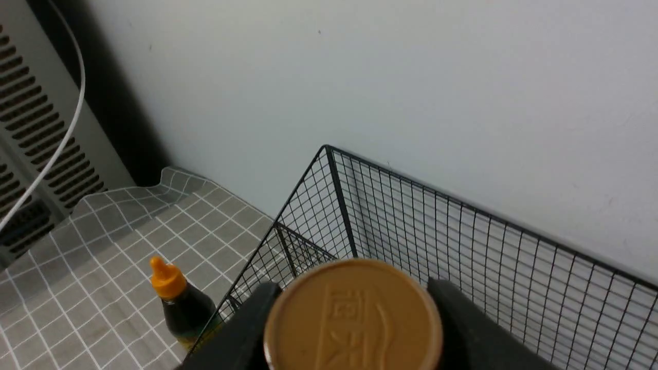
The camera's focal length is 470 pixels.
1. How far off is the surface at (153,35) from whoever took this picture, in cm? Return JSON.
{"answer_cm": 64.4}
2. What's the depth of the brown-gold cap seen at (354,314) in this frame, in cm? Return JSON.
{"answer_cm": 9.0}
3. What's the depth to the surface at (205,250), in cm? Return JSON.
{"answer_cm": 78.9}
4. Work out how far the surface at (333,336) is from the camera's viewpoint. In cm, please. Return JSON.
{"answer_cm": 8.6}
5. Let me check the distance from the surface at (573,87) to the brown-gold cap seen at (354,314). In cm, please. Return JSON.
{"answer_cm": 24.8}
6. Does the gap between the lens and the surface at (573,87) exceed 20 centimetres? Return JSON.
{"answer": true}
